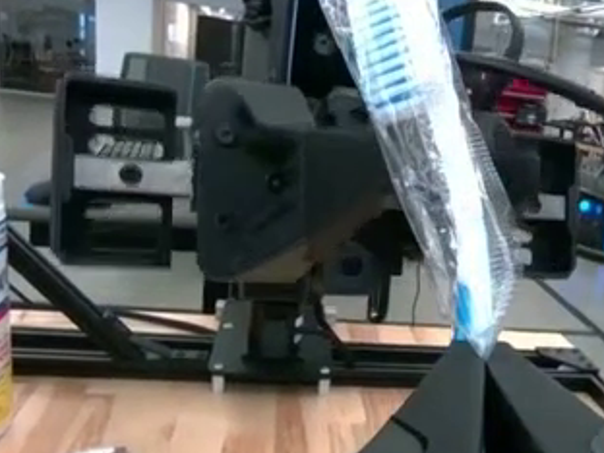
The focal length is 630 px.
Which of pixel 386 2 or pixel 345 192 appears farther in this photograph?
pixel 345 192

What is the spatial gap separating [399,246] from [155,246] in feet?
0.27

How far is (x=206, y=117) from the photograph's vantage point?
195 millimetres

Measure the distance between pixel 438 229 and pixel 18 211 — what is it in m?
0.98

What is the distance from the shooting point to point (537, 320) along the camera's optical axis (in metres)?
3.30

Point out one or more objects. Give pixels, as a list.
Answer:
- clear wrapper [411, 122]
- handle [471, 328]

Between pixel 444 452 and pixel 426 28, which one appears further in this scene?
pixel 426 28

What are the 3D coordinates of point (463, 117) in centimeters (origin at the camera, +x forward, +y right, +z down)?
(11.8, 3.1, -2.1)

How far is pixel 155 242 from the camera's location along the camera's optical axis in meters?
0.22

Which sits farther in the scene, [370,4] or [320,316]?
[320,316]

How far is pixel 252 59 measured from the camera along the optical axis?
30.9 centimetres

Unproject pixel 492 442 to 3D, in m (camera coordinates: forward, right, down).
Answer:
(0.085, 0.027, 0.031)

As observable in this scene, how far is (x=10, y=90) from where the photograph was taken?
5735mm

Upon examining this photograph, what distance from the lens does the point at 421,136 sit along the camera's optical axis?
119mm

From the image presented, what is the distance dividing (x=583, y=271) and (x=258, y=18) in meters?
4.52

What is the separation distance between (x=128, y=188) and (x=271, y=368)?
476 millimetres

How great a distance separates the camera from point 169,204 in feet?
0.70

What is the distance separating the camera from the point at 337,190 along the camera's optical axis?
0.540 feet
